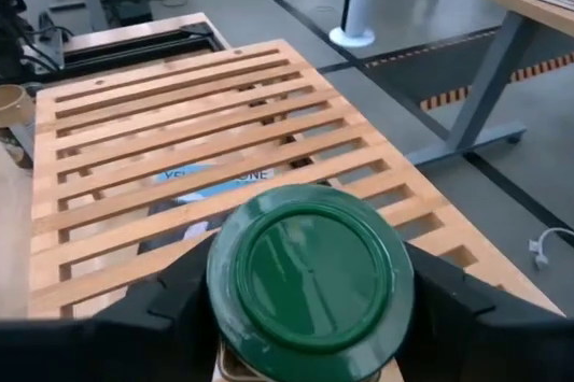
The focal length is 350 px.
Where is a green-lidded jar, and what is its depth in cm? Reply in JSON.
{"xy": [311, 271], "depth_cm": 7.3}
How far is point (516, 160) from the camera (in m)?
1.486
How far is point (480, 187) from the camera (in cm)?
139.1
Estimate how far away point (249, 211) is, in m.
0.081
